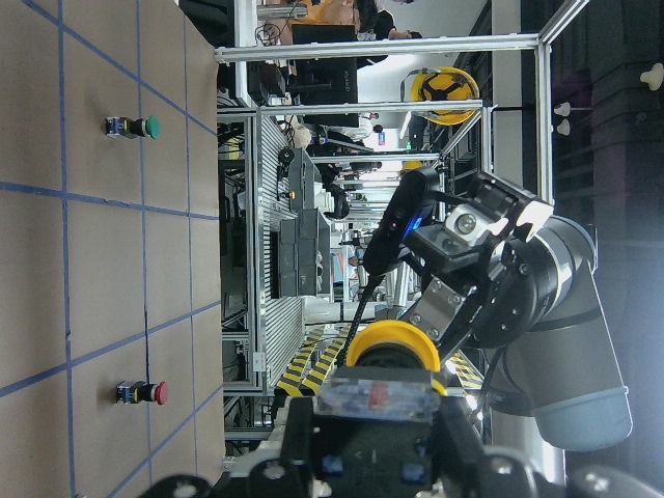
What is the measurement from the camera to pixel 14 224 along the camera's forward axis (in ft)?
1.92

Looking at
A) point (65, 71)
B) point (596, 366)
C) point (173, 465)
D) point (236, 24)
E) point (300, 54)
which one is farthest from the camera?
point (236, 24)

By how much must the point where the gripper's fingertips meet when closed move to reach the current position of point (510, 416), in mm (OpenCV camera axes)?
(175, 119, 352)

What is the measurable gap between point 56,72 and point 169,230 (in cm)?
43.8

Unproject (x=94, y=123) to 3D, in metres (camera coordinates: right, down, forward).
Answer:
(-0.381, -0.202, 0.762)

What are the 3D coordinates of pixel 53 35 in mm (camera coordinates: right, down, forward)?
(-387, -296, 659)

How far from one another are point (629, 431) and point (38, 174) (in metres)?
0.72

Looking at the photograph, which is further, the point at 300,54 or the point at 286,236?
the point at 286,236

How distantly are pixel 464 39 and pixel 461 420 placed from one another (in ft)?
4.53

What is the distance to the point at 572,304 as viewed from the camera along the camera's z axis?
38.5 centimetres

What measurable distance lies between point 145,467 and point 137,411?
0.393ft

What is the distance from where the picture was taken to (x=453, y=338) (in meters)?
0.26

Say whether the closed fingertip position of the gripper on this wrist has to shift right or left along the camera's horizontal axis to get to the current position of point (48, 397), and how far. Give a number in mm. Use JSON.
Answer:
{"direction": "left", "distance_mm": 395}

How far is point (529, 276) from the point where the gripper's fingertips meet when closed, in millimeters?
158

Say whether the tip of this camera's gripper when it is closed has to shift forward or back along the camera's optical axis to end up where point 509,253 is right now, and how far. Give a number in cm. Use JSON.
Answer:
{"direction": "forward", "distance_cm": 11.6}

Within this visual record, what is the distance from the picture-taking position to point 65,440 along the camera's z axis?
2.223ft

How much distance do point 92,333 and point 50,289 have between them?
4.89 inches

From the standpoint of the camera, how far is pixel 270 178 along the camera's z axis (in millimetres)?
2211

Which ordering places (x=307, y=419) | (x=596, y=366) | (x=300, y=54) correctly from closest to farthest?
(x=307, y=419) < (x=596, y=366) < (x=300, y=54)

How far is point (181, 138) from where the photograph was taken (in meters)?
1.12

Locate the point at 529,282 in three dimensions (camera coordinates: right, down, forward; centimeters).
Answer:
(11.2, 1.8, 27.6)

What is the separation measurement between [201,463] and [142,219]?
68.3cm

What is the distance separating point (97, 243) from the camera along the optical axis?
76.6 cm

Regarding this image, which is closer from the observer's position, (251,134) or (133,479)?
(133,479)

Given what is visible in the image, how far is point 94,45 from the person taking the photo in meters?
0.77

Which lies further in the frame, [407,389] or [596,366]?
[596,366]

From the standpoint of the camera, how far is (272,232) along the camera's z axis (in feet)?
7.36
